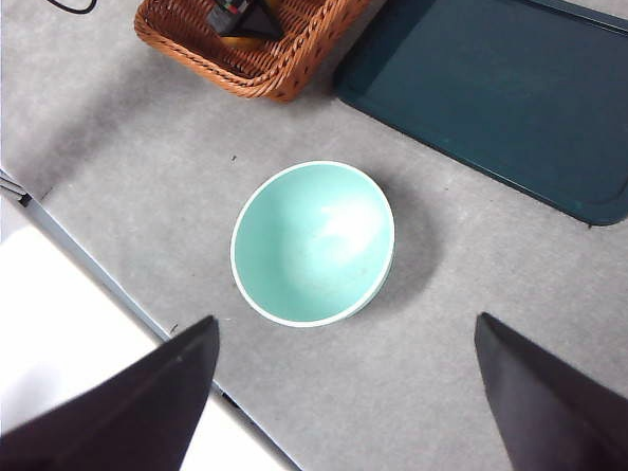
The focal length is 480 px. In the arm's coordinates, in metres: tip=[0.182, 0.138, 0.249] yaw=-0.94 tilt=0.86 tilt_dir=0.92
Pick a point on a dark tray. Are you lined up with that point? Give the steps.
Dark tray: at (518, 91)
Where the gripper would land if lowered vertically: (450, 400)
Gap right in the image: about 0.074 m
Gap up in the image: about 0.230 m
Image right, in the arm's axes = (cos(yaw), sin(yaw)) = (cos(-0.94), sin(-0.94)) = (0.590, -0.808)
Image up, in the arm's axes = (-sin(yaw), cos(yaw)) = (0.808, 0.590)
Move = gap right * image right + gap up * image up = 0.074 * (0.590, -0.808) + 0.230 * (0.808, 0.590) = (0.230, 0.076) m
New position = tip + move = (0.182, 0.138) + (0.230, 0.076) = (0.412, 0.214) m
Distance to move = sqrt(0.230^2 + 0.076^2) = 0.242 m
Lined up (within 0.02 m)? 0.242 >= 0.02, so no
